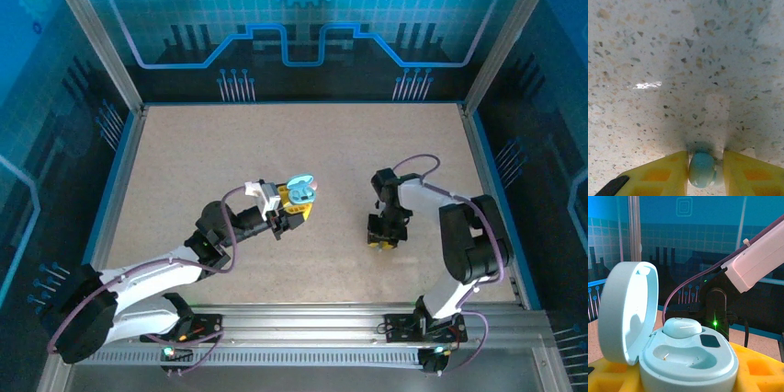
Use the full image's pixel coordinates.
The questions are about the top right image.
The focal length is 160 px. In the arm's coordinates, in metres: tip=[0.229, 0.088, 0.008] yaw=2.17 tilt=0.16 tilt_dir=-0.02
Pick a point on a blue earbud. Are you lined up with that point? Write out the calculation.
Blue earbud: pixel (702, 169)
Going straight down, the gripper lands at: (705, 159)
Offset right in the picture ~ -0.001 m
Offset up in the picture ~ 0.006 m, ignoring height (the point only appears below the landing spot because of the viewpoint)
Picture right, in the arm's axes = (cos(yaw), sin(yaw)) = (cos(2.17), sin(2.17)) = (-0.564, 0.826)
Picture up, in the arm's axes = (-sin(yaw), cos(yaw)) = (-0.826, -0.564)
Move = offset right * picture right + offset up * picture up = -0.001 * (-0.564, 0.826) + 0.006 * (-0.826, -0.564) = (-0.004, -0.004) m
New position = tip + move = (0.229, 0.088) + (-0.004, -0.004) = (0.225, 0.084) m
Length of the move = sqrt((-0.004)**2 + (-0.004)**2) = 0.006 m
Lined up (within 0.02 m)? 0.006 < 0.02, so yes
